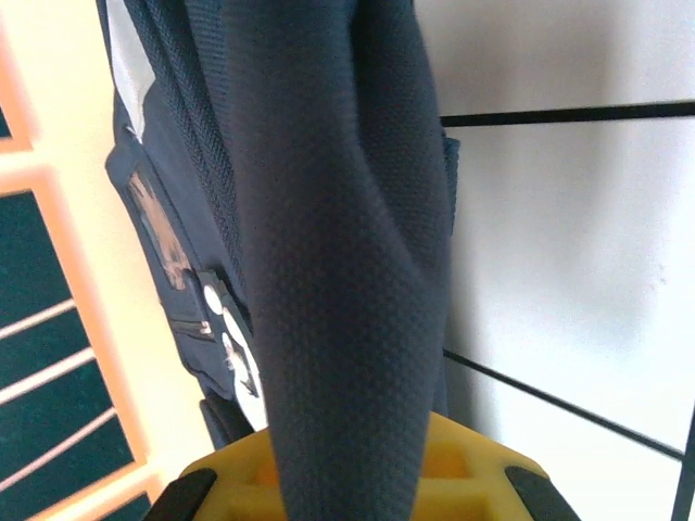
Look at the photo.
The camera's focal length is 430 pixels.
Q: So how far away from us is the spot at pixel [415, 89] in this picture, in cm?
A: 7.0 cm.
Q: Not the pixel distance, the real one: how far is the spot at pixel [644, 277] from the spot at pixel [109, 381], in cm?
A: 47.2 cm.
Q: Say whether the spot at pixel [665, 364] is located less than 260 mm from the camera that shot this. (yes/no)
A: Yes.
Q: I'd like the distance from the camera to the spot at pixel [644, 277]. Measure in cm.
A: 12.0 cm.
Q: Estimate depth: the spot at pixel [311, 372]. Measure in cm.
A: 5.3 cm.
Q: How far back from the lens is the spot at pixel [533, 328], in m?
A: 0.154 m.
